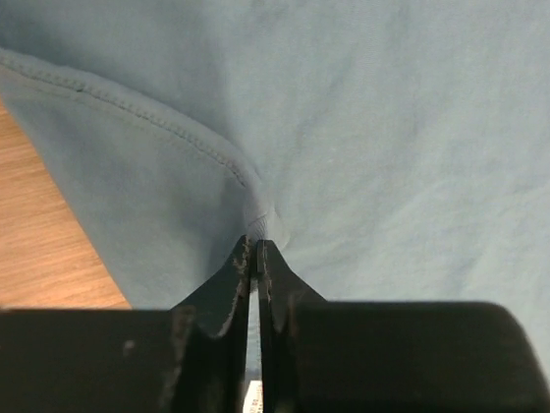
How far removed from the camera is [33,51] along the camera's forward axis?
0.124 m

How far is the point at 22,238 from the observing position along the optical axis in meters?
0.148

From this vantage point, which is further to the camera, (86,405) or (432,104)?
(432,104)

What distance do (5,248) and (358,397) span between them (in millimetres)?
163

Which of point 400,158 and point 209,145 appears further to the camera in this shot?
point 400,158

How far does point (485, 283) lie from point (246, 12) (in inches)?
7.92

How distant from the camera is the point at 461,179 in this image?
0.200 m

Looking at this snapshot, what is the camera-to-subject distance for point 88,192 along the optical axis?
145 millimetres

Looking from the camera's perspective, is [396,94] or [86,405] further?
[396,94]

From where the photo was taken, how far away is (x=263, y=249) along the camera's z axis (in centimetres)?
12.8

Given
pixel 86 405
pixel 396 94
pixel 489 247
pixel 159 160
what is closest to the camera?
pixel 86 405

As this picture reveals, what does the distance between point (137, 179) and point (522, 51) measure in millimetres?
187

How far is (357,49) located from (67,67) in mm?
111

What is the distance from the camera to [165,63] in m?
0.138

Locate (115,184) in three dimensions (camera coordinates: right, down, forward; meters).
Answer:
(-0.062, -0.009, 0.147)

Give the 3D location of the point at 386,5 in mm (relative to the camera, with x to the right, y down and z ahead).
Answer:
(46, -82, 156)

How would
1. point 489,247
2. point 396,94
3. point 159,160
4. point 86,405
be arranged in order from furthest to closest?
point 489,247
point 396,94
point 159,160
point 86,405

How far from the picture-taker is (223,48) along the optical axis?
0.143 meters

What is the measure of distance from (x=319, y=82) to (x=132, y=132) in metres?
0.078

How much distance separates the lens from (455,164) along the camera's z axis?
195mm

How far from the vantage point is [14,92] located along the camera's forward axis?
0.125 m

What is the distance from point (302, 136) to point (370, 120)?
33 millimetres

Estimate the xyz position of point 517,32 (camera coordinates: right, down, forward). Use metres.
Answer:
(0.113, -0.081, 0.180)
